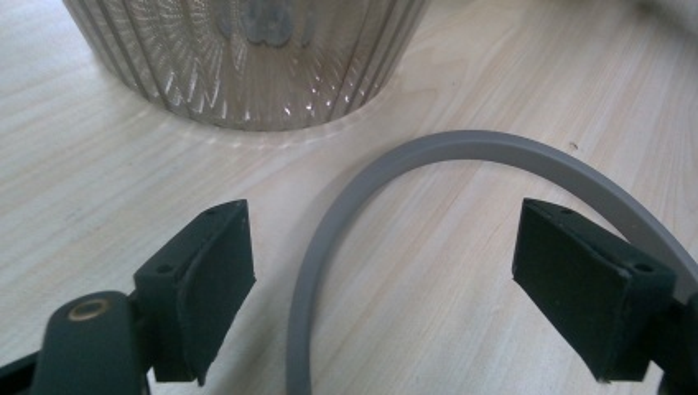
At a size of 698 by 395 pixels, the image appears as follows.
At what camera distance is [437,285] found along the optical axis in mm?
157

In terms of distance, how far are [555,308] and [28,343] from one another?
0.156 m

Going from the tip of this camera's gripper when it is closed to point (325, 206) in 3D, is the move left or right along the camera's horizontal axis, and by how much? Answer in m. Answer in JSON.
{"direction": "left", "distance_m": 0.021}

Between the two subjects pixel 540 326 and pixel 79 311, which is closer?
pixel 79 311

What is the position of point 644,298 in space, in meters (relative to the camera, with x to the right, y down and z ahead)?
(0.054, 0.018, 0.064)

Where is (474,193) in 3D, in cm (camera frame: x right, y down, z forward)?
(6.5, -0.2, 18.6)

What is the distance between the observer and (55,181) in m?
0.138

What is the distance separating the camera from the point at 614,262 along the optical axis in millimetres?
68

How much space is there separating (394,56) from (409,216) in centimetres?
7.5

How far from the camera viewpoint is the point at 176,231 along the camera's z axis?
14.1 centimetres

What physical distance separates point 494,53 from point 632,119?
0.360 ft

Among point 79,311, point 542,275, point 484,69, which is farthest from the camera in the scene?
point 484,69

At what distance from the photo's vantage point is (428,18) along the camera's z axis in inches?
9.73

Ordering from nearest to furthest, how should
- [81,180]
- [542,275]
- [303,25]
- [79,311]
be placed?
1. [79,311]
2. [542,275]
3. [303,25]
4. [81,180]

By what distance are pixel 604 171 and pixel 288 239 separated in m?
0.197

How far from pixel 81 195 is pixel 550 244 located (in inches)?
6.39

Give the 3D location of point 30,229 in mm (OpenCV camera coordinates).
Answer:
(-116, 12, 129)

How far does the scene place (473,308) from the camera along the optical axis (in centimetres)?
15.6

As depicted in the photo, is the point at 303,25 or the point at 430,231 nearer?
the point at 303,25

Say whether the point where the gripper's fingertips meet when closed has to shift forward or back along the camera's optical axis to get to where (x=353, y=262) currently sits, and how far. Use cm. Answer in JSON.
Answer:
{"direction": "forward", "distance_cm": 3.9}

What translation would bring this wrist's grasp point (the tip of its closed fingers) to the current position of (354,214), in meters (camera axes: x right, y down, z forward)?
(-0.007, 0.000, 0.049)

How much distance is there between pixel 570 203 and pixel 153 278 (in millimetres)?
209

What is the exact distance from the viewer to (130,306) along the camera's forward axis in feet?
0.207

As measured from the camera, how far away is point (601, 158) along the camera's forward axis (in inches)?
8.78

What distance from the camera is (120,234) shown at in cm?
13.5

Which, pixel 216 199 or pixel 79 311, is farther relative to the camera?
pixel 216 199

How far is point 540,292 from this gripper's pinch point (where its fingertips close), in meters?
0.048
